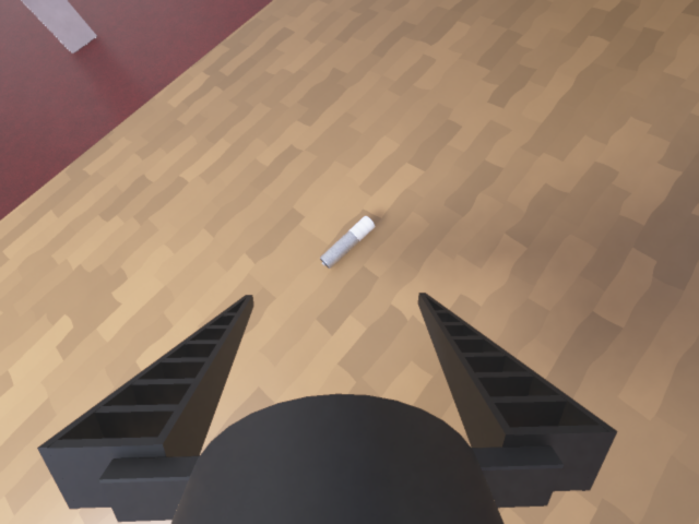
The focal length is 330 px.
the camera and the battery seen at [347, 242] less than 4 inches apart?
No
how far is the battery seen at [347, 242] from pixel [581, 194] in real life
6.3 inches
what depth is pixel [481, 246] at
8.5 inches
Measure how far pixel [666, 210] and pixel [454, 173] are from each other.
5.2 inches
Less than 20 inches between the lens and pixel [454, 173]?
Yes
